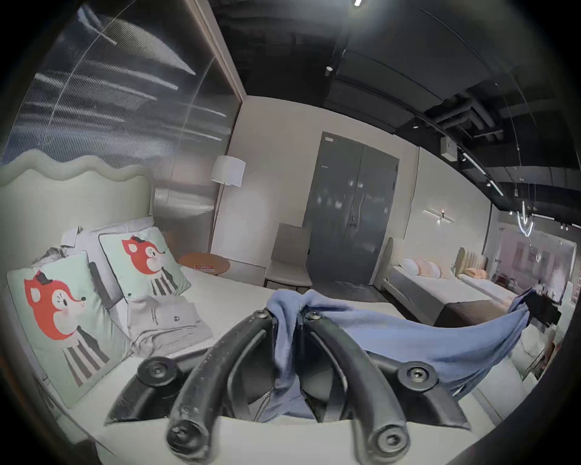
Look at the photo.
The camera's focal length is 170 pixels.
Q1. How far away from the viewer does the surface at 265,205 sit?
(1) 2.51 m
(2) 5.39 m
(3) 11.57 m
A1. (1) 2.51 m

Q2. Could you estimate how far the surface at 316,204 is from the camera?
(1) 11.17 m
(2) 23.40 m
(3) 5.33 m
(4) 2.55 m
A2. (4) 2.55 m

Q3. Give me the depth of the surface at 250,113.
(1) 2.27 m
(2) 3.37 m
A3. (1) 2.27 m

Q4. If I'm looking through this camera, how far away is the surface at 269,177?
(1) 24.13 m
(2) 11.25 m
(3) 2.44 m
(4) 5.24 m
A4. (3) 2.44 m

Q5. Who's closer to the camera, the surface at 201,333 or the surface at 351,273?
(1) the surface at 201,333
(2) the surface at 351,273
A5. (1) the surface at 201,333

